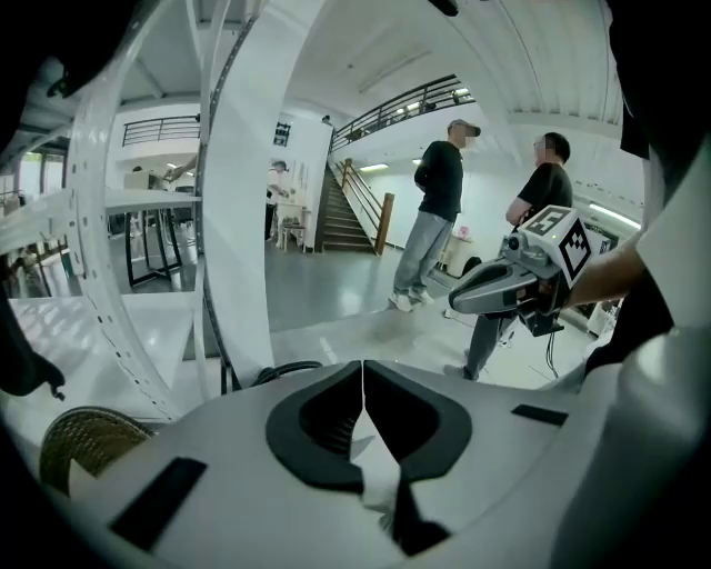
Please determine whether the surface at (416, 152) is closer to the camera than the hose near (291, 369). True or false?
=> False.
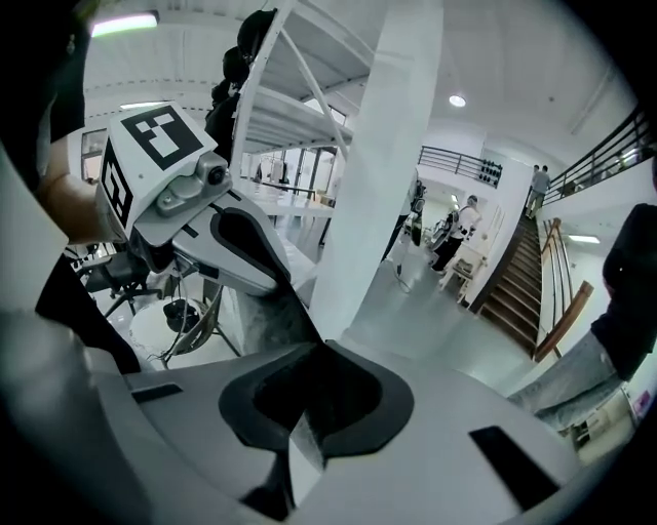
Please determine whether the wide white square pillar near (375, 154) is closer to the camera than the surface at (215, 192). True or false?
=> False.
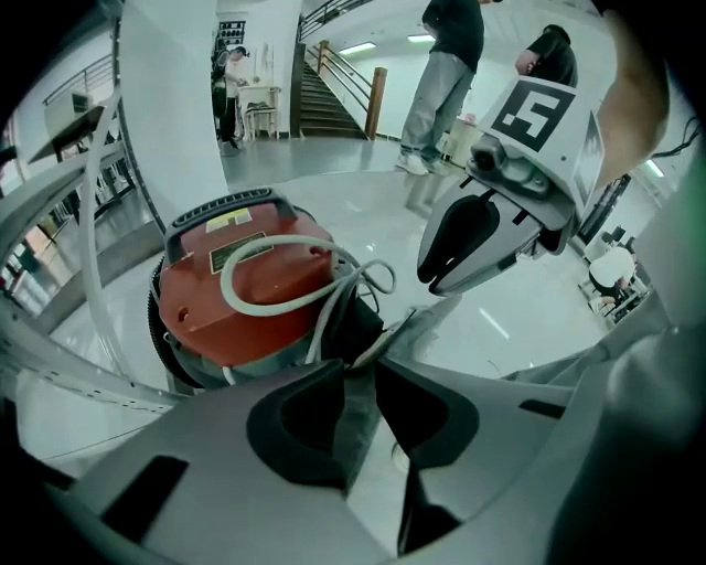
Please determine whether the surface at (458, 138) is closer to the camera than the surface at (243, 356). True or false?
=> False.
